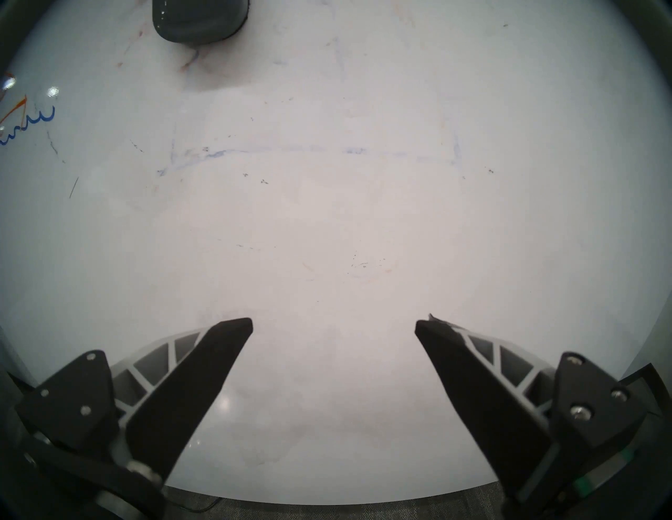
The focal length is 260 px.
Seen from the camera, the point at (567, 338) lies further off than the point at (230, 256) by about 5 centimetres.
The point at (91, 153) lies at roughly 17 centimetres from the camera.
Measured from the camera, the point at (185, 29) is 12 centimetres away.
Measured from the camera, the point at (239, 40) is 14 centimetres away.
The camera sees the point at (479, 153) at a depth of 17 centimetres.
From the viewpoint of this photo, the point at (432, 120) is 16 centimetres away.
